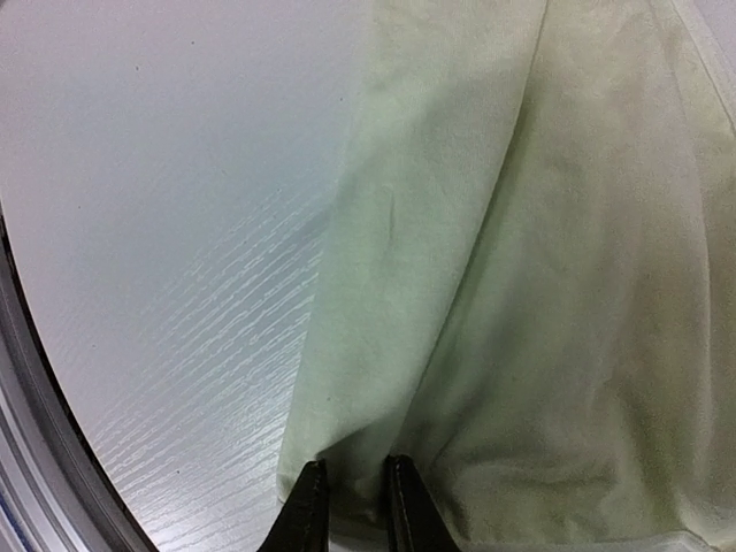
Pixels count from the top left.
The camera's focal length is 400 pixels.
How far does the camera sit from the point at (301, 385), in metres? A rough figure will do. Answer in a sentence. The distance from the camera to the point at (301, 385) is 0.10 m.
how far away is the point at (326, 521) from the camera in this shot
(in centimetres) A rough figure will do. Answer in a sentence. The distance from the camera to the point at (326, 521) is 8 cm.
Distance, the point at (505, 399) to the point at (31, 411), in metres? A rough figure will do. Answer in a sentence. From the point at (505, 399) to the point at (31, 411) it is 0.19 m.
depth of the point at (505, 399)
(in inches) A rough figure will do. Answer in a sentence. In this image, the depth of the point at (505, 399) is roughly 3 in.
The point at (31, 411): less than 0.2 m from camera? yes
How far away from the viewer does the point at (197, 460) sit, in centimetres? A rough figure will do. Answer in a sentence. Along the camera's viewing axis, the point at (197, 460) is 11 cm out.
